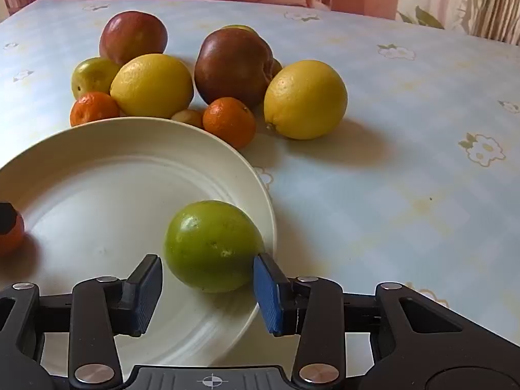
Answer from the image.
Along the camera's viewing axis, the white plate at (98, 192) is 25.0 centimeters out.
In reality, the big lemon at (306, 97) is 5.9 centimeters wide.
The big lemon at (306, 97) has a depth from the camera of 24.6 centimeters.
